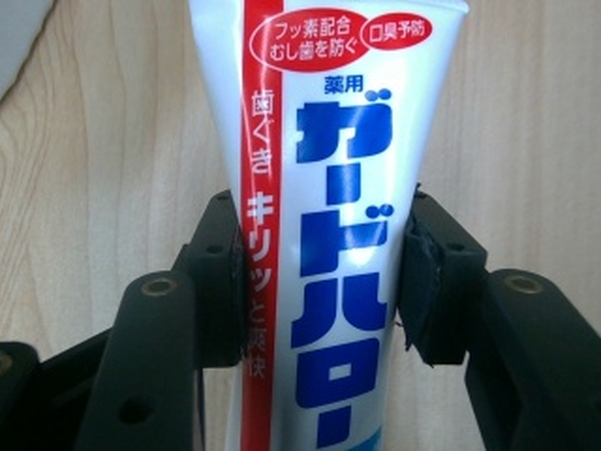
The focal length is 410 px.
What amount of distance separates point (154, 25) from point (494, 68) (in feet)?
0.42

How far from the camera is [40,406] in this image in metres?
0.06

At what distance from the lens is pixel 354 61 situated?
0.07 metres

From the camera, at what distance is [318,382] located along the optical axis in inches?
3.44

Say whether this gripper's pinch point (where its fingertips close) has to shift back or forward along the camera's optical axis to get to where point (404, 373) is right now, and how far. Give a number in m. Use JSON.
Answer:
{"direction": "forward", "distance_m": 0.023}

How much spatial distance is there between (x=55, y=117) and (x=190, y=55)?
5.6cm

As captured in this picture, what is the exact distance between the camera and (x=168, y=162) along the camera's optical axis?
0.478 ft

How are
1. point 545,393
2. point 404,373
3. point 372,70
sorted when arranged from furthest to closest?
point 404,373 > point 372,70 > point 545,393

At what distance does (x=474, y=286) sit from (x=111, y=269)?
117 mm

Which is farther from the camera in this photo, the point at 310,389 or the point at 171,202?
the point at 171,202

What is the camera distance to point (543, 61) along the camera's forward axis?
147mm

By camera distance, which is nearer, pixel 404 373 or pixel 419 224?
pixel 419 224

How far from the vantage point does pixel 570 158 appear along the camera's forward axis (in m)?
0.14

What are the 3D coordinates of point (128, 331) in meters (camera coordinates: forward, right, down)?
(0.062, -0.026, 0.016)

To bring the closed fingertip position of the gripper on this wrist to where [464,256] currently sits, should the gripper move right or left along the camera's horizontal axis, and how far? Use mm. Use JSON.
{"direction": "right", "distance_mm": 24}

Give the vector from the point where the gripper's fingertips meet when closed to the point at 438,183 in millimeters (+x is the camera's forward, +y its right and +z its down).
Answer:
(30, 41, -17)

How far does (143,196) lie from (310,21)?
3.77 inches

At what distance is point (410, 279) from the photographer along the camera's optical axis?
0.291 feet

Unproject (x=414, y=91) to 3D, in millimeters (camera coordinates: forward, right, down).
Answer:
(79, 22, -26)

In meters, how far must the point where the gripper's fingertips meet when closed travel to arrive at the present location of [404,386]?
0.06

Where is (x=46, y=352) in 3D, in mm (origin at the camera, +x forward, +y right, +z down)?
(138, -88, 44)

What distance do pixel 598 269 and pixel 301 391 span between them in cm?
11.2

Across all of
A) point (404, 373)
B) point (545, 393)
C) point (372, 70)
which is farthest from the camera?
point (404, 373)

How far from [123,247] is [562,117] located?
0.527 feet

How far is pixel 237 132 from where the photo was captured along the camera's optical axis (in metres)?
0.08

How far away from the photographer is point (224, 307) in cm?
8.0

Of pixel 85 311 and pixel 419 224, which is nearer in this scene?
pixel 419 224
